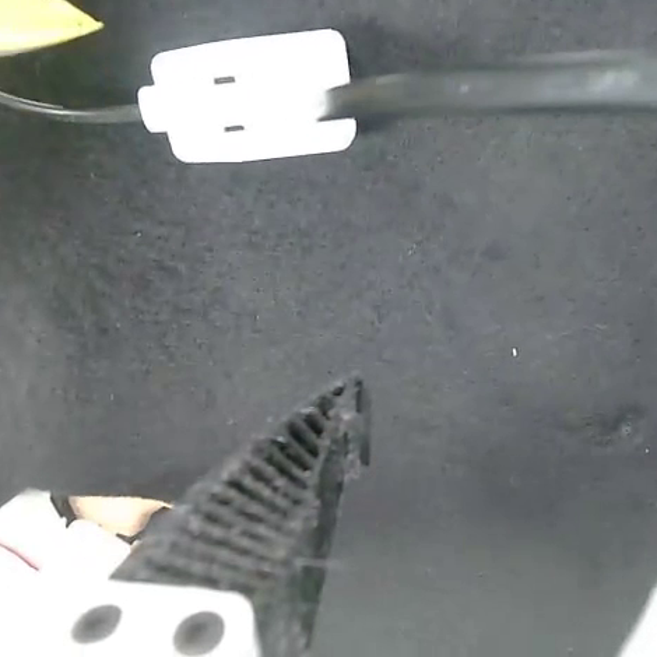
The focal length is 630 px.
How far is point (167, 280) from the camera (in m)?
0.207
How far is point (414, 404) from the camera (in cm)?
22.5
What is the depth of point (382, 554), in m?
0.259
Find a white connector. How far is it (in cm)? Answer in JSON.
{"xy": [232, 101], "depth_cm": 16.9}
